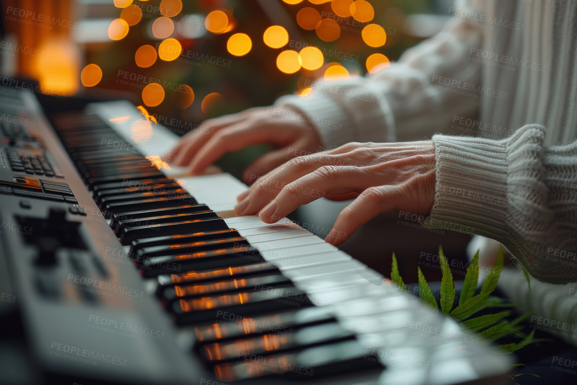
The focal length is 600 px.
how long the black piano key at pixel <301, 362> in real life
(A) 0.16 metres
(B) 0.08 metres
B
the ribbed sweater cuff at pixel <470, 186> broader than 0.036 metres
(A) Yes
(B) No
A
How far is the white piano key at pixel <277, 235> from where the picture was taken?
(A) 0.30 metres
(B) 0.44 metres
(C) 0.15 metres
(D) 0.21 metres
B
